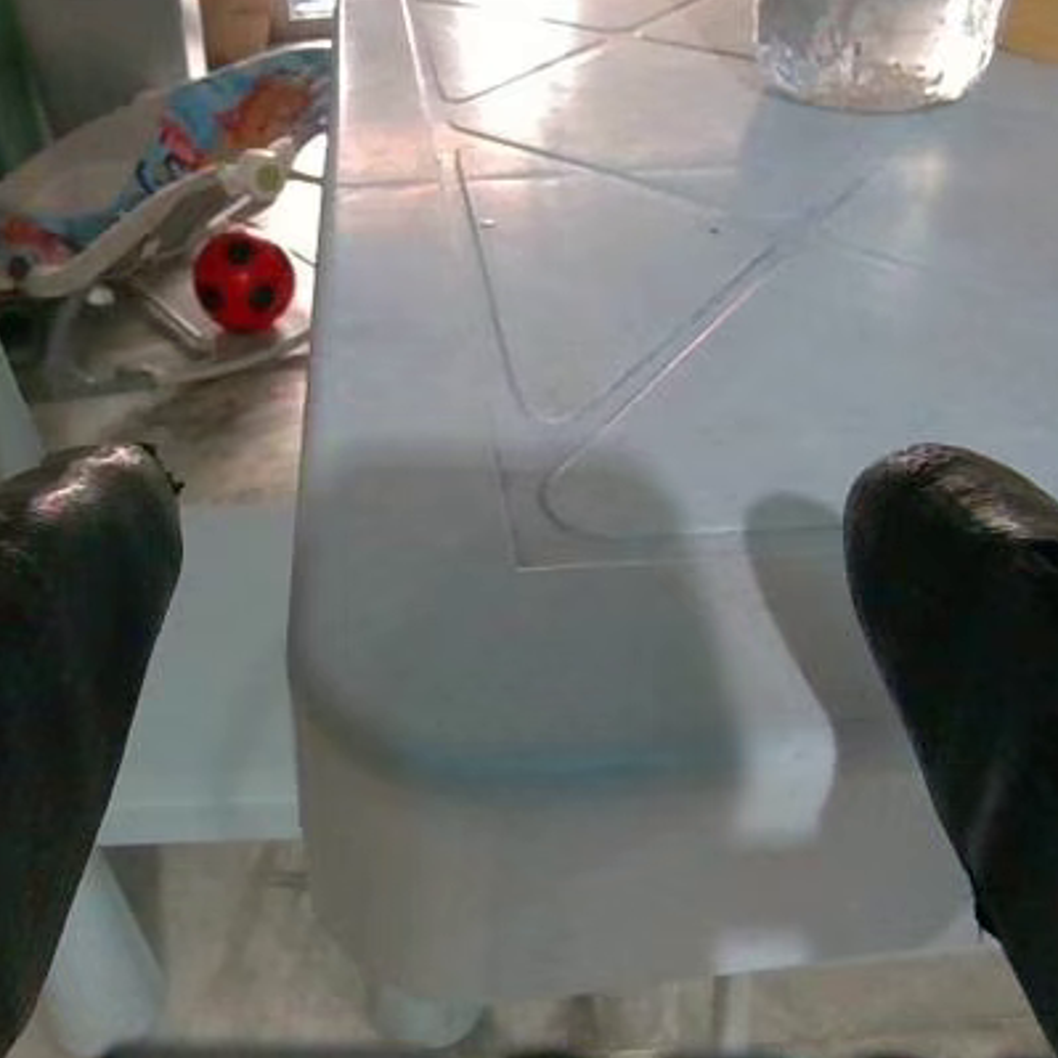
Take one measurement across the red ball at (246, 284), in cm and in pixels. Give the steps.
Real span ≈ 12.7 cm
Endpoints: (198, 260), (288, 305)
Span in the image = √((288 - 198)² + (305 - 260)²) = 101 px
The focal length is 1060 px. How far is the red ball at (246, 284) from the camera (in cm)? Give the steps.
Distance from the camera = focal length × real span / span in the image = 1060 × 12.7 / 101 = 133.3 cm
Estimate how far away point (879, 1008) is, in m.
0.756
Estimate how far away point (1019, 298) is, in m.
0.198
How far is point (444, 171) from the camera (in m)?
0.252
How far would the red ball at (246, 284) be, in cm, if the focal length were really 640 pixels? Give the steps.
Distance from the camera = focal length × real span / span in the image = 640 × 12.7 / 101 = 80.5 cm
